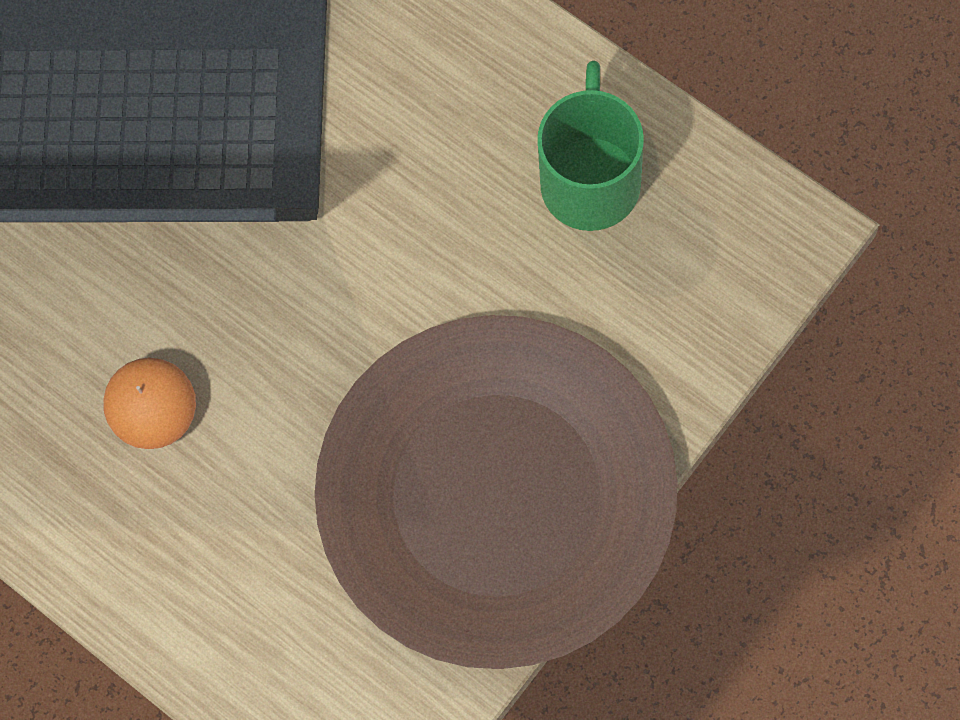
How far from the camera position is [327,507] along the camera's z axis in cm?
146.4

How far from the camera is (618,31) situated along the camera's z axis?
7.677ft

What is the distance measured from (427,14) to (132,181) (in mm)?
254

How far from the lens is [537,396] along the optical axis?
1496 mm

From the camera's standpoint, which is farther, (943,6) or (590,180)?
(943,6)

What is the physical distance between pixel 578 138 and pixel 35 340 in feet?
1.377

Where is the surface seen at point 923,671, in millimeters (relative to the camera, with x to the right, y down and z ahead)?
(442, 311, 2119)

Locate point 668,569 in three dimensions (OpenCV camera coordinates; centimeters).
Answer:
(19.2, 21.3, 216.2)

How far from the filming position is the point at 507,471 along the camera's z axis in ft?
4.865

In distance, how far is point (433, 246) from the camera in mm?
1539

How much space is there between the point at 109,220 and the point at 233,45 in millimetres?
282

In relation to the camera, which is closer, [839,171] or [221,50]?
[221,50]

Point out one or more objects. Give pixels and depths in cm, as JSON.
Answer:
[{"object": "mug", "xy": [590, 154], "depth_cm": 154.9}]

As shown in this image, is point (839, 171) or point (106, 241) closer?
point (106, 241)

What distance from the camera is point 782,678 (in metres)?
2.124

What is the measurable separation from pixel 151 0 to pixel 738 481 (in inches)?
34.49

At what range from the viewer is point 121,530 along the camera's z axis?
1489mm

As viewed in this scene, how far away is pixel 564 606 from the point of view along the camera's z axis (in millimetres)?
1446
